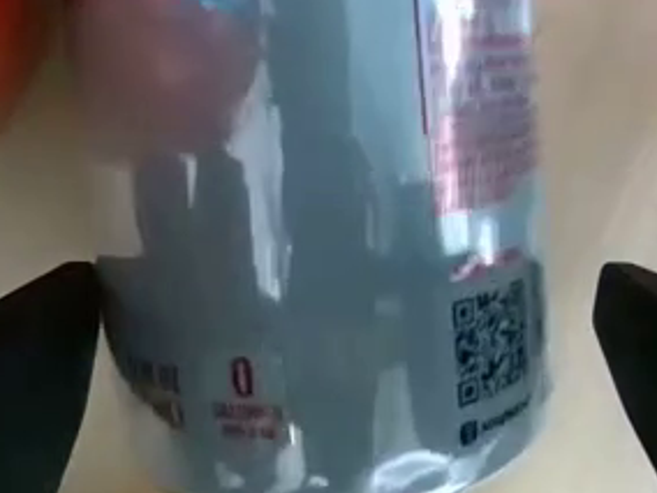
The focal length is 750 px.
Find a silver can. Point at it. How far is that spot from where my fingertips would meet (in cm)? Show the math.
Where the fingertips would meet: at (370, 303), depth ≈ 10.9 cm
Silver can: at (325, 160), depth ≈ 8.2 cm
Ahead = object depth - fingertip depth = 8.2 - 10.9 = -2.7 cm
Right of the fingertips ≈ -0.8 cm
Down from the fingertips ≈ -2.0 cm
Straight-line distance = √(ahead² + right² + down²) = √((-2.7)² + (-0.8)² + (-2.0)²) = 3.5 cm
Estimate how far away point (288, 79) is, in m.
0.080
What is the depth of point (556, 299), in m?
0.161
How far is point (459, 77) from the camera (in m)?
0.086
